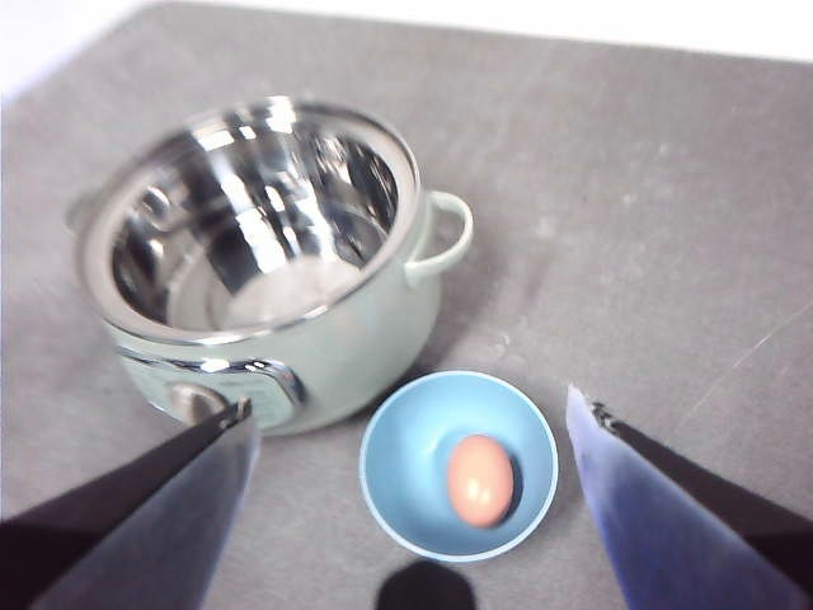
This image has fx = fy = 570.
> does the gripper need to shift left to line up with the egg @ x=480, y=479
nope
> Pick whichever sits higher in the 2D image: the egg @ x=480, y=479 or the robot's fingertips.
the robot's fingertips
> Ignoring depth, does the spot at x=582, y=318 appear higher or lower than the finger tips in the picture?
higher
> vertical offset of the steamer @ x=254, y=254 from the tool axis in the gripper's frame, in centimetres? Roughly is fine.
down: 7 cm
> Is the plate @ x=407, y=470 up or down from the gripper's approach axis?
down
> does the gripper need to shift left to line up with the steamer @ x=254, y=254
yep
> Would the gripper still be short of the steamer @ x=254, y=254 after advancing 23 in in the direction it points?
nope
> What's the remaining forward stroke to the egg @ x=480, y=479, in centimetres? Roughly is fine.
approx. 18 cm
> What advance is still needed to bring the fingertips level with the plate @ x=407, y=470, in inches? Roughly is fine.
approx. 8 in
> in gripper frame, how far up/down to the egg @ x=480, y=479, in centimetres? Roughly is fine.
down: 16 cm
